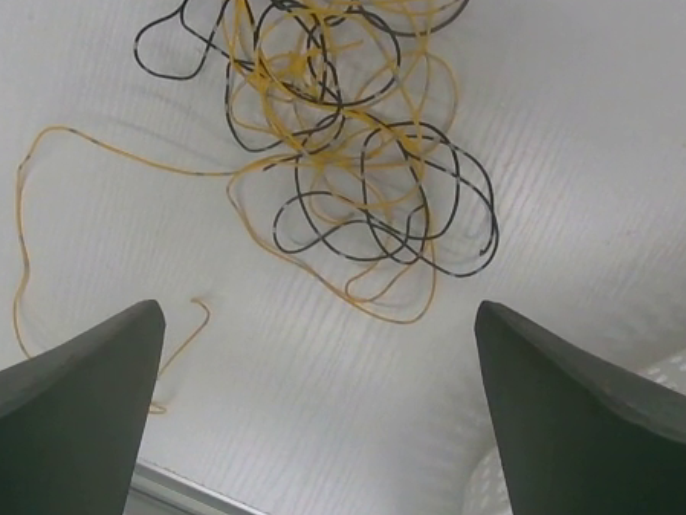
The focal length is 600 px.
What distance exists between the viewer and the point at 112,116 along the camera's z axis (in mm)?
298

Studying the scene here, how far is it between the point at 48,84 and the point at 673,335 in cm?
33.5

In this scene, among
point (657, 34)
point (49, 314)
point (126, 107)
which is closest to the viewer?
point (657, 34)

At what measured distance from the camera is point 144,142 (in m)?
0.30

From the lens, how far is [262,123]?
29.4 centimetres

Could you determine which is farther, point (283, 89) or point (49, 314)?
point (49, 314)

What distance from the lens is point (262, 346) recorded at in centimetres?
32.0

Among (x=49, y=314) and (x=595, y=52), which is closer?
(x=595, y=52)

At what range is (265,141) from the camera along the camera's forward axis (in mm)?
296

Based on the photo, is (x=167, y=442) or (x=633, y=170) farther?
(x=167, y=442)

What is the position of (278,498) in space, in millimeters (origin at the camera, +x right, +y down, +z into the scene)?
(-37, 139, 345)

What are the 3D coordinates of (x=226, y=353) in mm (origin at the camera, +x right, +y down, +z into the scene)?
(-63, 51, 323)

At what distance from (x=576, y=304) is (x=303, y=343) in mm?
139

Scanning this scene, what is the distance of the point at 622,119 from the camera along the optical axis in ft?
0.90

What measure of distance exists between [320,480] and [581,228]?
19.5 cm

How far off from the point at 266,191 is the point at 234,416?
0.13 meters

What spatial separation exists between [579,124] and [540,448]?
0.20m

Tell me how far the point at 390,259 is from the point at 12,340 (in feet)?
0.72

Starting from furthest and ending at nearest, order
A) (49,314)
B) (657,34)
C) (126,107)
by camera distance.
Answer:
(49,314) > (126,107) > (657,34)

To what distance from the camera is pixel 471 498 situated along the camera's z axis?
300 millimetres

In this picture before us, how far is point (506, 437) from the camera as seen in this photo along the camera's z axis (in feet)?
0.42

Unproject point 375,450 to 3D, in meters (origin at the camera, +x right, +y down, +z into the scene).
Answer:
(0.018, 0.105, 0.331)

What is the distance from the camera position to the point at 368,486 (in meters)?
0.34
